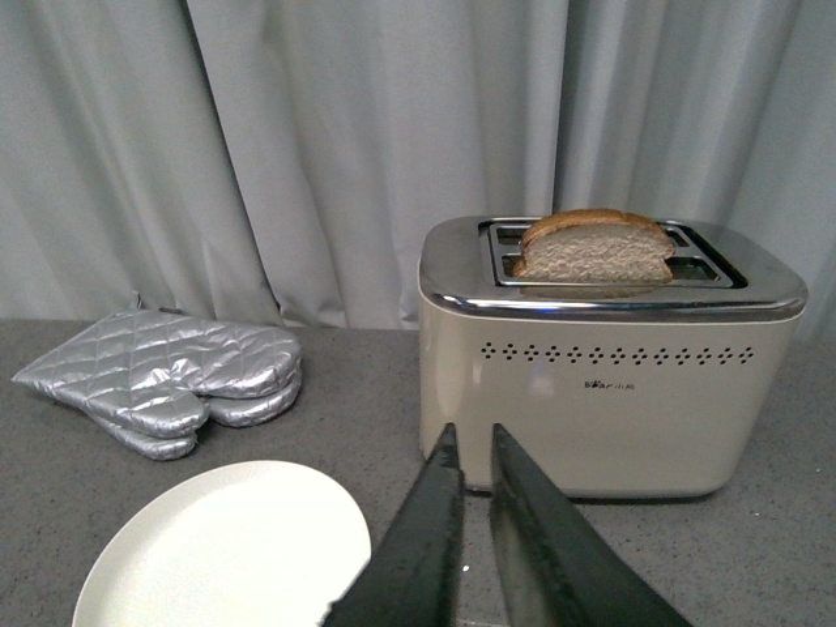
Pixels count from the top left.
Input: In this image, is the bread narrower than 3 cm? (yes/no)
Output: no
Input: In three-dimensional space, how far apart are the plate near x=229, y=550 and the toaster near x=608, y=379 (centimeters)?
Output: 30
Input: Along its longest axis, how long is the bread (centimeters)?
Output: 10
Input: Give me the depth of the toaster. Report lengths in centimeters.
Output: 34
